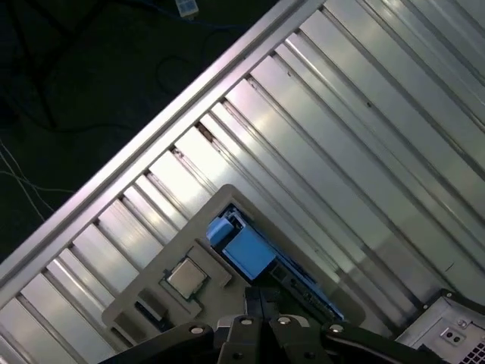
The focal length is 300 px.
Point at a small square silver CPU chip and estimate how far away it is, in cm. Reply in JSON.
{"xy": [187, 277], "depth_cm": 32.1}
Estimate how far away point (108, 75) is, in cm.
116.6
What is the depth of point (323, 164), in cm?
34.7
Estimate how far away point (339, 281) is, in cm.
34.1
